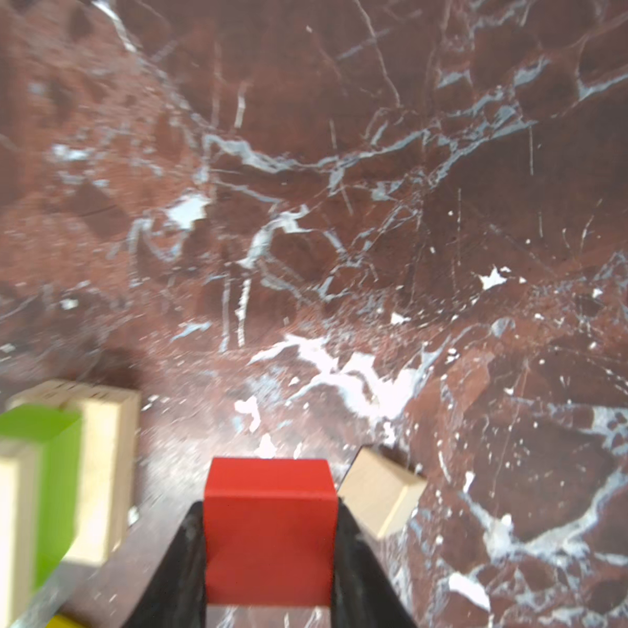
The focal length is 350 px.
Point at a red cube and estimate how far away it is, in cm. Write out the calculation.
Pixel: (271, 504)
Edges: (204, 531), (334, 533)
Apparent size = √((334 − 204)² + (533 − 531)²) = 130 px
Actual size ≈ 3.0 cm
Distance from the camera = focal length × actual size / apparent size = 350 × 3.0 / 130 = 8.1 cm
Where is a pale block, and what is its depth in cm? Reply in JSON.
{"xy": [379, 489], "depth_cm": 17.7}
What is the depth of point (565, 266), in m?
0.176
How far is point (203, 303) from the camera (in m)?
0.185
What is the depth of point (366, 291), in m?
0.181
